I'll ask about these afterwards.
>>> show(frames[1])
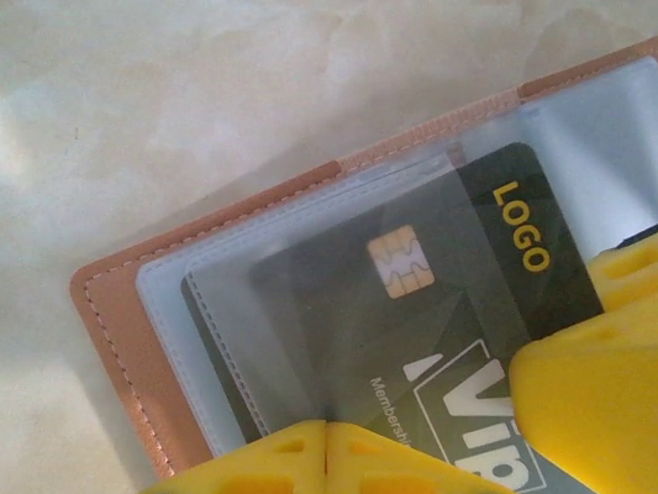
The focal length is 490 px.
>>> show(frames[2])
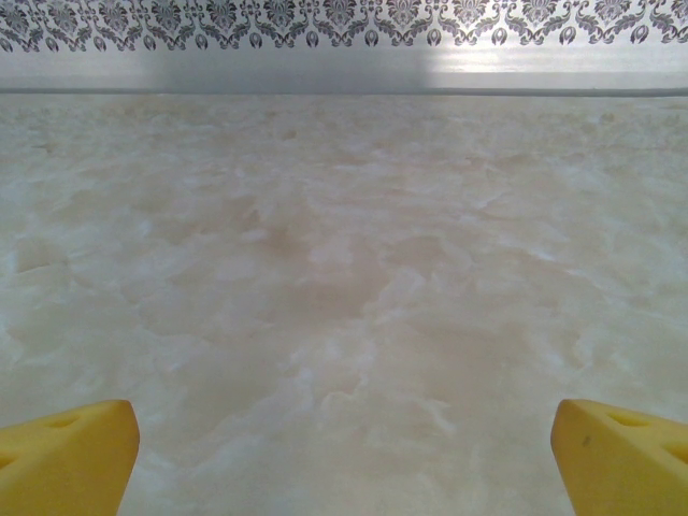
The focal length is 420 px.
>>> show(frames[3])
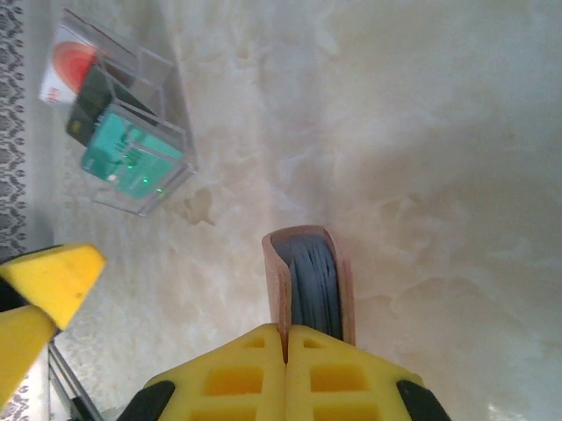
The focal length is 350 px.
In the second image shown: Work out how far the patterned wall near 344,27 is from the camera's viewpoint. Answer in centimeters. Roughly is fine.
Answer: 41
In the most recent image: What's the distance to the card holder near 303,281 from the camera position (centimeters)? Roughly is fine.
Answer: 11
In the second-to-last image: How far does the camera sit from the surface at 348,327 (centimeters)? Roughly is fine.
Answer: 22
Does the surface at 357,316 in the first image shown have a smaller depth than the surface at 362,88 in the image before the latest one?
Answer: yes
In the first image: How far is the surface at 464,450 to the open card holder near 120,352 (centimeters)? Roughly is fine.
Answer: 7
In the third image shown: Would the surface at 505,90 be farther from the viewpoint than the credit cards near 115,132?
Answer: no
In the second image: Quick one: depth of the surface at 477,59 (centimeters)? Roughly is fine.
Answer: 41
